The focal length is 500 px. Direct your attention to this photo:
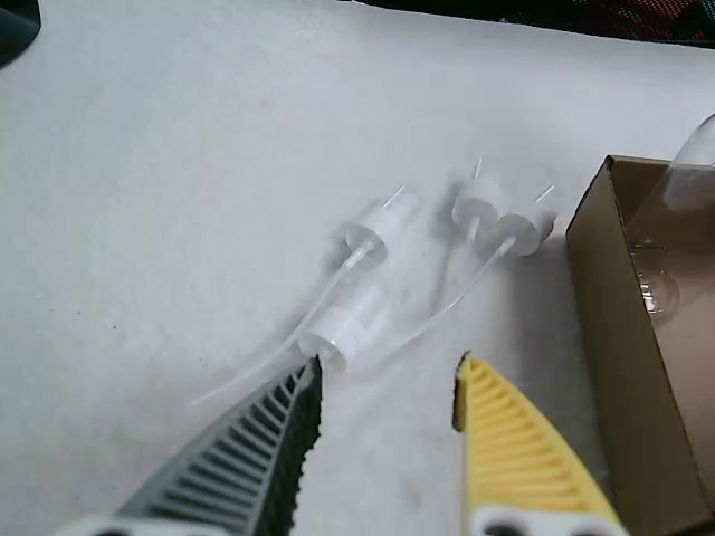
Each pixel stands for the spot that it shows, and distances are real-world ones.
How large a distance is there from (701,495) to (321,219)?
0.190m

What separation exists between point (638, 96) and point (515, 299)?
8.86 inches

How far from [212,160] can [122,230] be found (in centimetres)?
6.5

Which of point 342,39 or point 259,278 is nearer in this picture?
point 259,278

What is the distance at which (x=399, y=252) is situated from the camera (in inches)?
9.83

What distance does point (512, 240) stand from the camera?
0.244 meters

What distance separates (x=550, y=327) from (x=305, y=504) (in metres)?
0.130

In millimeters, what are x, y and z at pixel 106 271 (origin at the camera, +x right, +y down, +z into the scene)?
(-115, 1, 230)

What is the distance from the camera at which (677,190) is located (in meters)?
0.196

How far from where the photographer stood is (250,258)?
0.241m

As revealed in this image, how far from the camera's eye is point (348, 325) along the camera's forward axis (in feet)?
0.655

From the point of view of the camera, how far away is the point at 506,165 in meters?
0.303

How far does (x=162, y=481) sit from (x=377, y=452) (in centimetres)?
11.6

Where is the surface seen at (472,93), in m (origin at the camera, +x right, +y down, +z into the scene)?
(0.078, -0.122, 0.350)

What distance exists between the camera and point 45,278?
224 mm

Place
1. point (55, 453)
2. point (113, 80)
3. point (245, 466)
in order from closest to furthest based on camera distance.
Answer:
1. point (245, 466)
2. point (55, 453)
3. point (113, 80)

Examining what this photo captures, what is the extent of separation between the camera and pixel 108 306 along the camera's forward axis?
0.717 ft

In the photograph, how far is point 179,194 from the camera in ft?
0.864

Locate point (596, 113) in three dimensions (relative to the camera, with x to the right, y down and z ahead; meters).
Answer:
(0.162, -0.107, 0.345)

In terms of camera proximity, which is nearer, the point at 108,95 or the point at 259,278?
the point at 259,278

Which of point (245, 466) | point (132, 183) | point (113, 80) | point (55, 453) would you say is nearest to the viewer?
point (245, 466)

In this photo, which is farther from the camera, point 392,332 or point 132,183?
point 132,183

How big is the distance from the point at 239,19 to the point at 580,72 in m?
0.259
